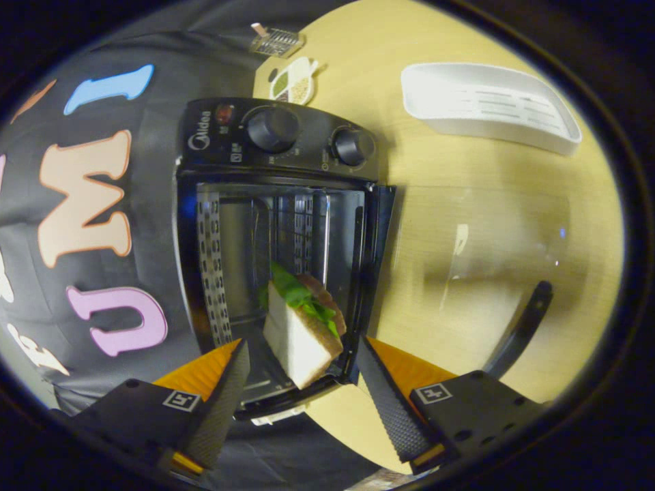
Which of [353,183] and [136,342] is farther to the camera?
[136,342]

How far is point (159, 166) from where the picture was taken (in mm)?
426

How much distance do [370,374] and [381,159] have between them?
22.9 cm

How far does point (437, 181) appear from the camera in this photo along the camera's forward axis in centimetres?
18.5

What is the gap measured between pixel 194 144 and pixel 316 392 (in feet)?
1.015

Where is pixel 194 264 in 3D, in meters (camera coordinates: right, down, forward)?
(-0.085, 0.013, 0.125)

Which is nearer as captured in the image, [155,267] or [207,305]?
[207,305]

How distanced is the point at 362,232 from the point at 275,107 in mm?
151

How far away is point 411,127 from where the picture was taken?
0.190m

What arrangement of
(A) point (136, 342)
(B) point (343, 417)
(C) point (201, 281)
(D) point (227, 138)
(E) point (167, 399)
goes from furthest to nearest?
(A) point (136, 342) > (B) point (343, 417) > (C) point (201, 281) > (D) point (227, 138) > (E) point (167, 399)

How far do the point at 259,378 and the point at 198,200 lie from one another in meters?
0.249

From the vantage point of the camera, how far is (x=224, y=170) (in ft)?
0.386

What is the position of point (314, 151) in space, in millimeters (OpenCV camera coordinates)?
(-8, -81, 154)

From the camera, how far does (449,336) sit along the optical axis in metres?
0.185

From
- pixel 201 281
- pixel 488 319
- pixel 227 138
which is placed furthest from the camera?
pixel 488 319

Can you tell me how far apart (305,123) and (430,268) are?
183mm

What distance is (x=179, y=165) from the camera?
3.91 inches

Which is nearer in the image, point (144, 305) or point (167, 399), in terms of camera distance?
point (167, 399)

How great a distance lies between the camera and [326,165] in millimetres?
163

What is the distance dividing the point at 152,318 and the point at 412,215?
72.7 centimetres

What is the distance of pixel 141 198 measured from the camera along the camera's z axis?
41.8 centimetres

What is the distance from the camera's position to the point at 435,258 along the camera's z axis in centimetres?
19.8

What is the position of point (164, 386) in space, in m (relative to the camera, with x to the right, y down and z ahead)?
(-0.072, 0.074, 0.060)
